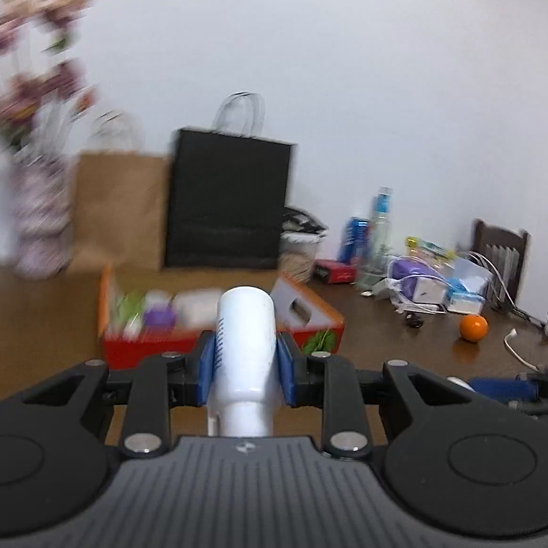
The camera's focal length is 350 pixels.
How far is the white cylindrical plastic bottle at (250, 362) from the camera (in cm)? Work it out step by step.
Actual size ≈ 2.3 cm
Opposite edges: (216, 362), (276, 362)
Size in the image = 276 − 216 = 60 px
Depth = focal length × actual size ÷ size in the image = 350 × 2.3 ÷ 60 = 13.4 cm
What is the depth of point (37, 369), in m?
0.37
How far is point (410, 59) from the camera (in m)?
0.87
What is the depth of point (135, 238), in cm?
71.6
